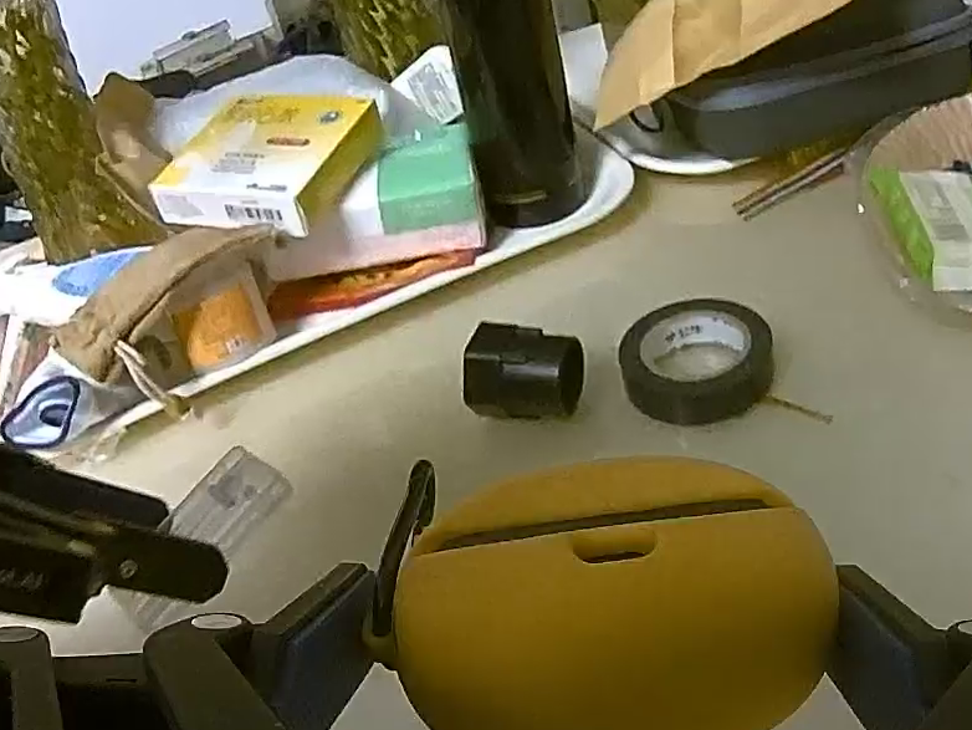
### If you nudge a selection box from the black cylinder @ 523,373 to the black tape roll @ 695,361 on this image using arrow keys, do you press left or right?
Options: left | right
right

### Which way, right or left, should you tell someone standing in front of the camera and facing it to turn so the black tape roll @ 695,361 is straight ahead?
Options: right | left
left

